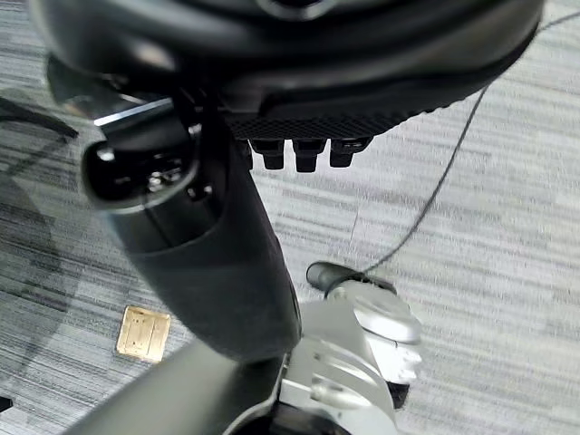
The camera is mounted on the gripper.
closest between the point at 482,102 and the point at 258,349 = point at 258,349
closest between the point at 99,231 and the point at 280,347 = point at 280,347
closest between the point at 565,394 and the point at 152,128 = point at 152,128
lens-to-point at 478,394 distance (m) = 0.564
range the point at 280,347 to the point at 258,349 (m) = 0.010
direct distance the point at 152,128–the point at 478,394 (m) = 0.754
Distance (the point at 99,231, the point at 565,394) (m) = 1.092
